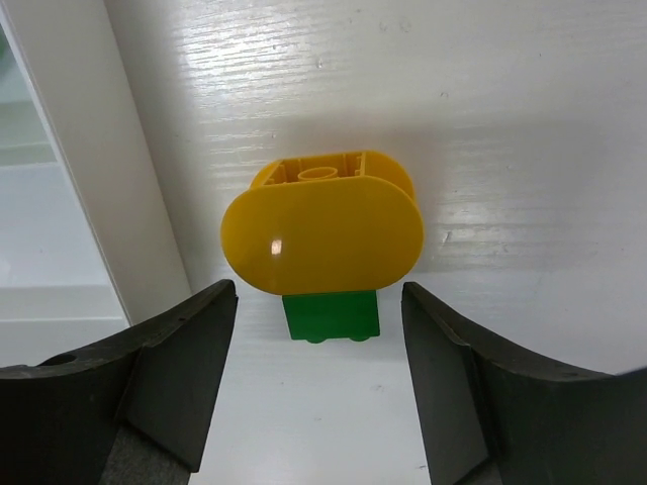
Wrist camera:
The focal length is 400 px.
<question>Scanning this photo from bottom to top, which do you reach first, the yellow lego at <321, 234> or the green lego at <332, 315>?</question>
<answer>The green lego.</answer>
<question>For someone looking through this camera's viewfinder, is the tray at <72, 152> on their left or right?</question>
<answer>Left.</answer>
